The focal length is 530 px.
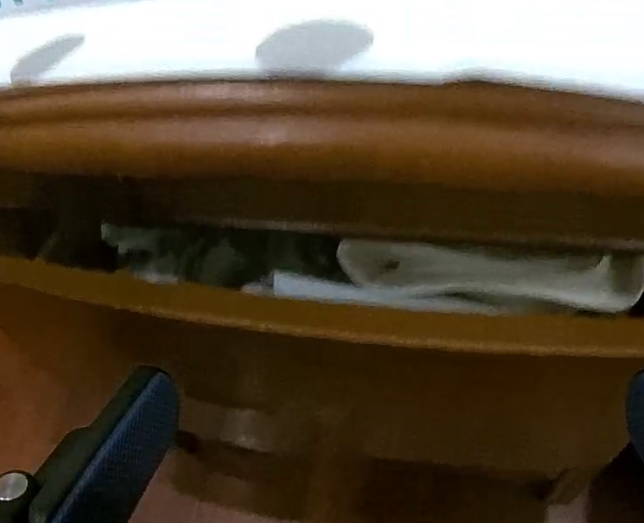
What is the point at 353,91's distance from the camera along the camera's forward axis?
12.2 cm

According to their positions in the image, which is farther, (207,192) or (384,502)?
(384,502)

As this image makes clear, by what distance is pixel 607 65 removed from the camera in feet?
0.352

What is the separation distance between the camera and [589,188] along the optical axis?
0.380ft

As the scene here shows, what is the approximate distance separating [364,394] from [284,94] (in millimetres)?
141

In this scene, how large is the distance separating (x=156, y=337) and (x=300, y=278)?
7.2 cm

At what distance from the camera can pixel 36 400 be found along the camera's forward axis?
647 millimetres

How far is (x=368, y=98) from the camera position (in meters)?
0.122

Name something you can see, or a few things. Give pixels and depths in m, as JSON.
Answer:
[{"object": "part-open drawer", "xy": [405, 320], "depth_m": 0.186}]

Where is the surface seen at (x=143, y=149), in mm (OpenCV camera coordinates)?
(-52, -31, 144)

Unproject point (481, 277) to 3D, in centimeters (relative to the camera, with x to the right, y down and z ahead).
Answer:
(6.4, 0.7, 20.9)

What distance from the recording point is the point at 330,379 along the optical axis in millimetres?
219

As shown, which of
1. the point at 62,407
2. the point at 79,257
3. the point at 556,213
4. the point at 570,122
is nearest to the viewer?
the point at 570,122

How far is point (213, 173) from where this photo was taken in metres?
0.143

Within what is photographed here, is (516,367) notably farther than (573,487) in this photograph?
No

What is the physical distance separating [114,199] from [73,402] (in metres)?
0.525

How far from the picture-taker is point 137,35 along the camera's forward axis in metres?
0.158

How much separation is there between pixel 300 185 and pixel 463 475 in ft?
1.383
